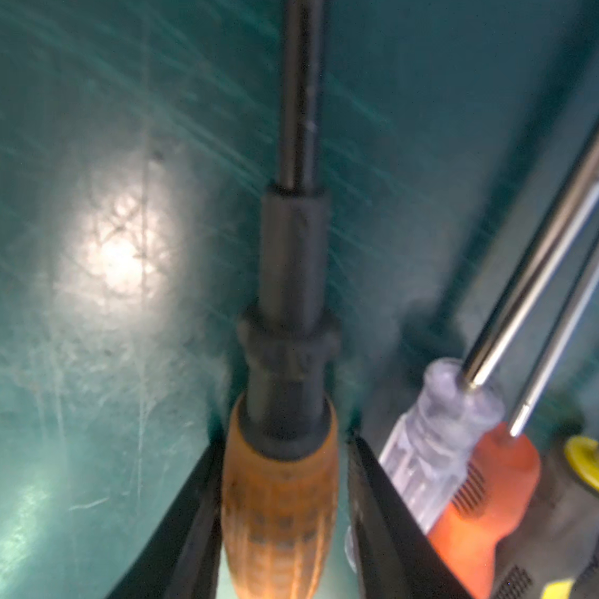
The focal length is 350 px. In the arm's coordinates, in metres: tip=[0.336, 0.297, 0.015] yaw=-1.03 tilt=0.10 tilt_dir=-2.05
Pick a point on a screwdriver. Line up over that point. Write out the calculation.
Screwdriver: pixel (485, 510)
Going straight down, the gripper lands at: (296, 481)
Gap right in the picture ~ 0.039 m
Gap up in the picture ~ 0.013 m (as if seen from straight overhead; perspective puts the point's pixel below the landing spot)
Picture right, in the arm's axes = (cos(yaw), sin(yaw)) = (cos(-1.03), sin(-1.03)) = (0.515, -0.857)
Picture up, in the arm's axes = (-sin(yaw), cos(yaw)) = (0.857, 0.515)
Move = gap right * picture right + gap up * picture up = 0.039 * (0.515, -0.857) + 0.013 * (0.857, 0.515) = (0.031, -0.027) m
Target = tip + move = (0.336, 0.297) + (0.031, -0.027) = (0.367, 0.270) m
Distance to move = sqrt(0.031**2 + (-0.027)**2) = 0.041 m
Lined up before moving (within 0.02 m)? 0.041 >= 0.02, so no
